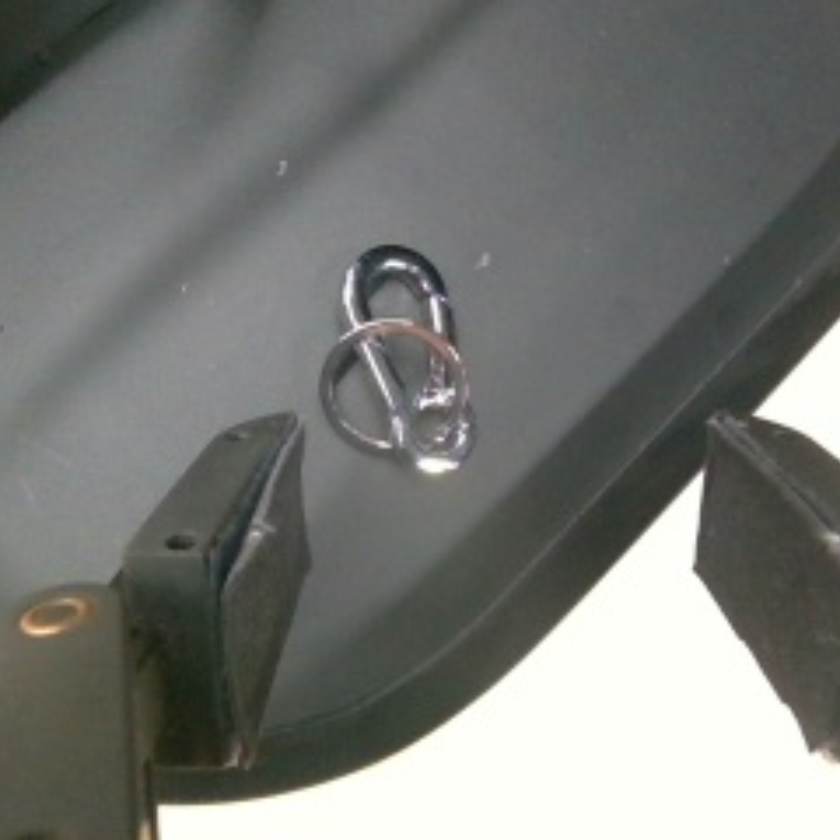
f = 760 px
Quick check: width of the small silver carabiner clip at column 428, row 411 (millimeters)? A rough figure will do. -> Probably around 29 millimetres.
Could you tell me how long the small silver carabiner clip at column 428, row 411 is in the real world (millimeters)? A rough figure will do. -> It measures roughly 45 millimetres.
How far from the camera would you say the small silver carabiner clip at column 428, row 411 is (millimeters)? A rough figure will do. -> 166 millimetres from the camera.
